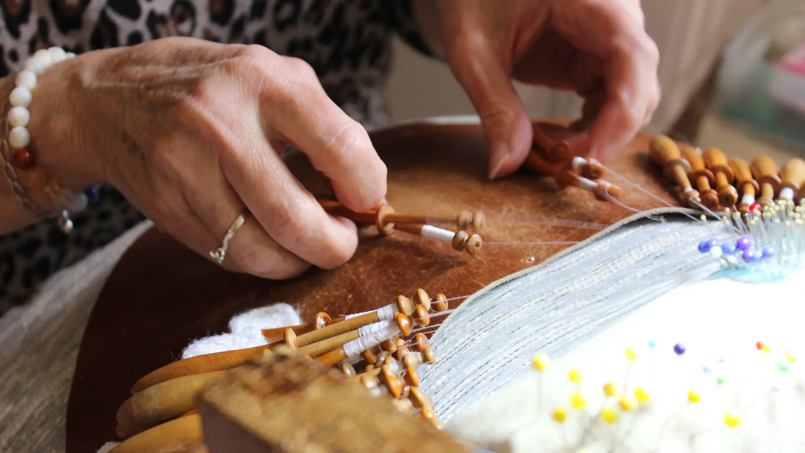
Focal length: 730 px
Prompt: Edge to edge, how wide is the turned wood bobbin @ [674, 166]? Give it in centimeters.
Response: 1.2 cm

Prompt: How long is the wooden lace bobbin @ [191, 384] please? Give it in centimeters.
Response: 9.4 cm

